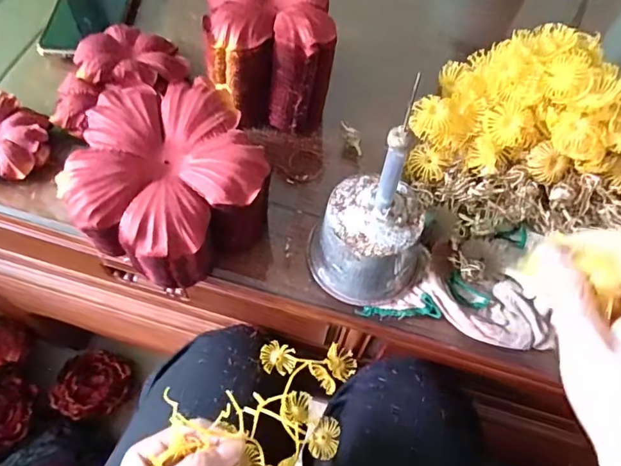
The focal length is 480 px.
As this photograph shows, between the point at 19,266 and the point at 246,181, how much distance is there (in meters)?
0.410

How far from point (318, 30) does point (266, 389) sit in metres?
0.321

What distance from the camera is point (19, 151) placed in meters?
0.399

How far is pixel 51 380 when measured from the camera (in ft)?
2.554

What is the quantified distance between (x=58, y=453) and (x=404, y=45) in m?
0.839

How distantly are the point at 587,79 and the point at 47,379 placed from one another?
2.752 feet

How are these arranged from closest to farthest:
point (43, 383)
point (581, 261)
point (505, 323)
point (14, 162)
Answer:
point (581, 261) → point (505, 323) → point (14, 162) → point (43, 383)

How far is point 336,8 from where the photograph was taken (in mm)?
761

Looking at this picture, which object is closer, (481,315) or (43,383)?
(481,315)

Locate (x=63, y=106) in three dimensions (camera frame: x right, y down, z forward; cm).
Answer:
(-22.0, -11.3, 42.7)

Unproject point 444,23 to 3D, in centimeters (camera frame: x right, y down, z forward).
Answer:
(22.6, -35.1, 80.0)

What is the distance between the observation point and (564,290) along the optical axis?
0.256 m

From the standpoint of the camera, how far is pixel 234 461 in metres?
0.301

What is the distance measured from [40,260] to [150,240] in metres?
0.323

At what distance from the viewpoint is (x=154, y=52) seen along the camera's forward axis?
456mm

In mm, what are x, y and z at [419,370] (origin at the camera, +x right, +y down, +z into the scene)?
(96, 121, 420)

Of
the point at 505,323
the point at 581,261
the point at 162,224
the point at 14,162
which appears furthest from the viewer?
the point at 14,162

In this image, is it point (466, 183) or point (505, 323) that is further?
point (466, 183)

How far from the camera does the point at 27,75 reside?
469mm

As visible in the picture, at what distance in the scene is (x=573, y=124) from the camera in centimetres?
35.7

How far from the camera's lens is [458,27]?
0.801m

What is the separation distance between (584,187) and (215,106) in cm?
29.2
